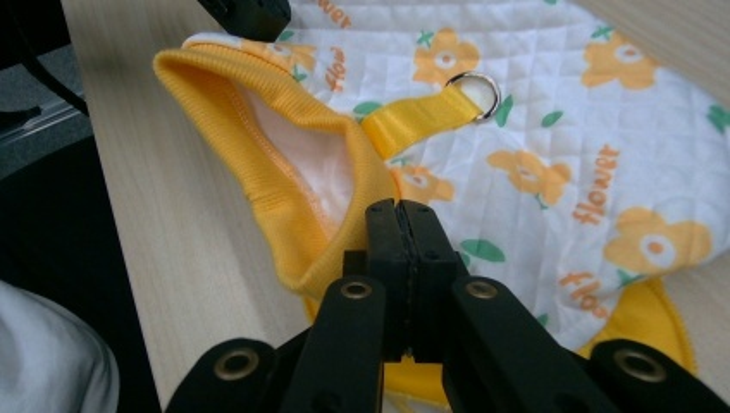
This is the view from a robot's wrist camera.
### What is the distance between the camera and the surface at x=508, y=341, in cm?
Roughly 5.6cm.

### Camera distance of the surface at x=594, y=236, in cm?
Roughly 13.5cm.

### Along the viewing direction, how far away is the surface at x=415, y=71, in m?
Roughly 0.178m.

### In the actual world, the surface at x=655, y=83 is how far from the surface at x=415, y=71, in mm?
Roughly 99mm.

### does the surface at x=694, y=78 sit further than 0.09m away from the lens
Yep.

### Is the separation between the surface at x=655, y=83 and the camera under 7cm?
Nope.

